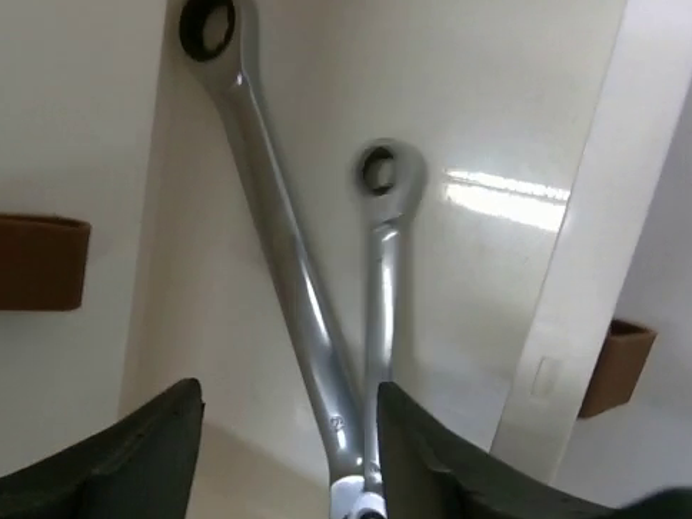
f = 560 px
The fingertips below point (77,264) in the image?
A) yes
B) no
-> A)
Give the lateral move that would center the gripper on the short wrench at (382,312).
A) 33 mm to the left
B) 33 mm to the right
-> B)
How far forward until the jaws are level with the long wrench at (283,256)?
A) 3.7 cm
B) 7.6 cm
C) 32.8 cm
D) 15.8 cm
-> B)
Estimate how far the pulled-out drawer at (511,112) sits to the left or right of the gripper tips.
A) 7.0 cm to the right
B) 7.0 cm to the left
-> A)
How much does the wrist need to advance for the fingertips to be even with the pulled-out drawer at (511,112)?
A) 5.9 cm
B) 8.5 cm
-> B)
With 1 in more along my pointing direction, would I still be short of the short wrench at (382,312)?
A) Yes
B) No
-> A)
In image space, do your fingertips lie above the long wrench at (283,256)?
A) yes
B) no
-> B)
